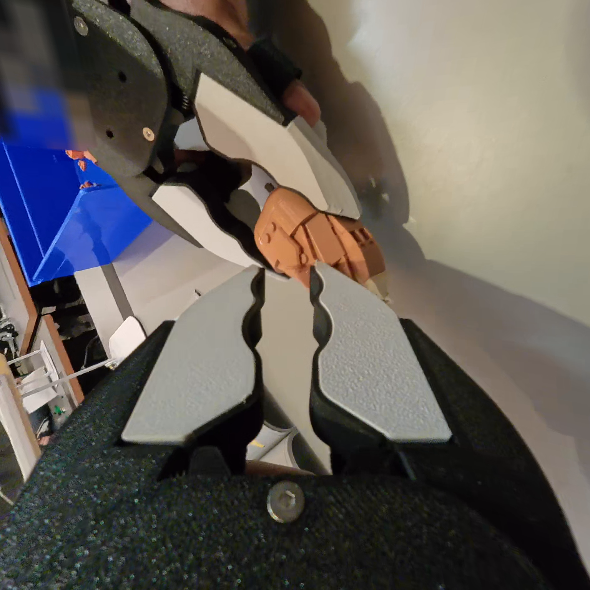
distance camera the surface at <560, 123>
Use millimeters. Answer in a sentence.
Looking through the camera, the surface at <560, 123> is about 135 mm away.
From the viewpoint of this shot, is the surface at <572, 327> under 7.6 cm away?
nope
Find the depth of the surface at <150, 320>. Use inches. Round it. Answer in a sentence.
Along the camera's viewing axis, the surface at <150, 320> is 17 in out.
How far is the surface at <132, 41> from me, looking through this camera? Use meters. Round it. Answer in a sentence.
The distance from the camera to the surface at <132, 41> is 0.12 m.
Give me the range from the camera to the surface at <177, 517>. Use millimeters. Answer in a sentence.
The range from the camera to the surface at <177, 517> is 48 mm.
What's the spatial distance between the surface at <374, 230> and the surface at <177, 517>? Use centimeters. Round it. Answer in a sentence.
The Euclidean distance from the surface at <374, 230> to the surface at <177, 517> measures 18 cm.
